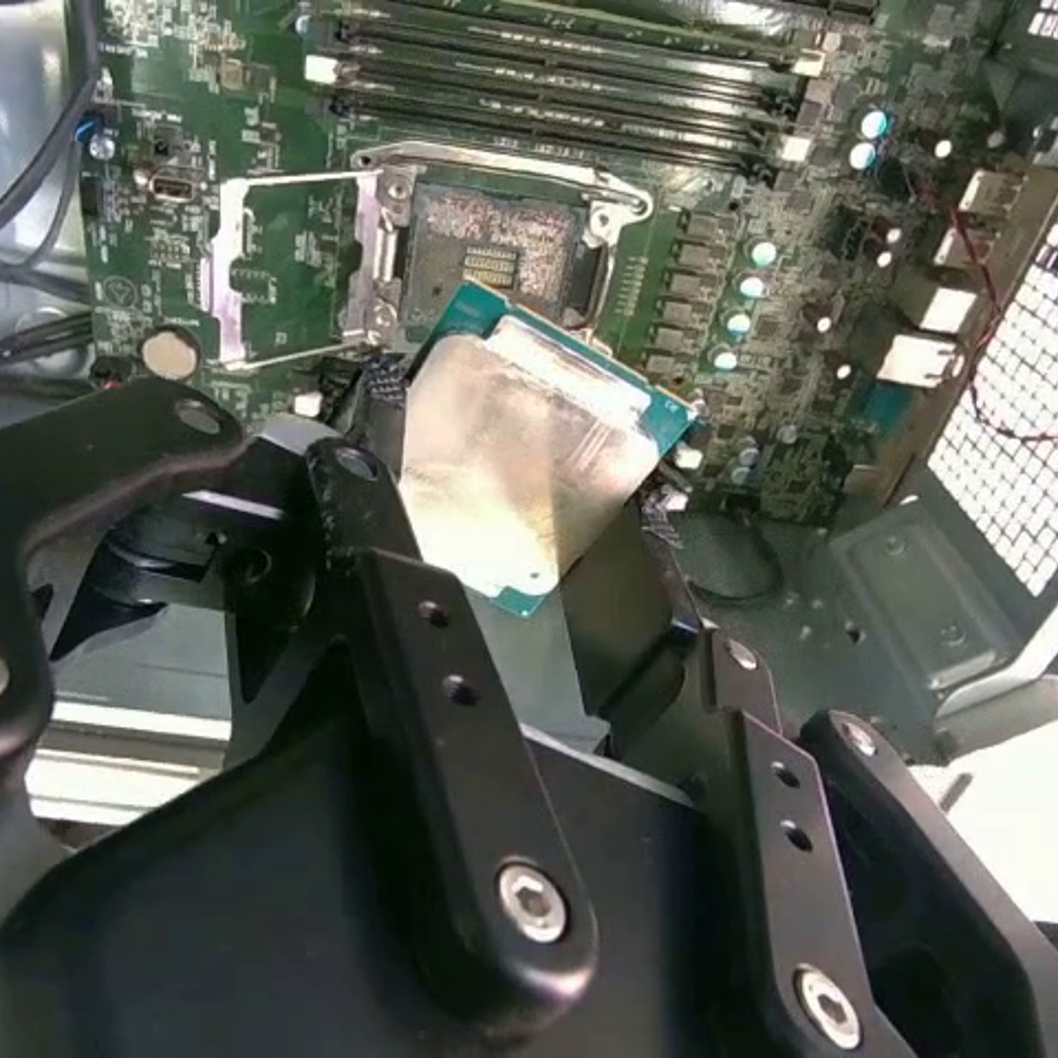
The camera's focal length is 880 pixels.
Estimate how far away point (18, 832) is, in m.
0.062
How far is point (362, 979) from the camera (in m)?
0.059
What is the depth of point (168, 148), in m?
0.284
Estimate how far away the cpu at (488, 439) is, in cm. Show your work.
Actual size ≈ 4.2 cm
Edge pixels: (406, 388), (611, 516)
Size in pixels = √((611 - 406)² + (516 - 388)²) = 242 px
Depth = focal length · actual size / size in pixels = 880 · 4.2 / 242 = 15.3 cm
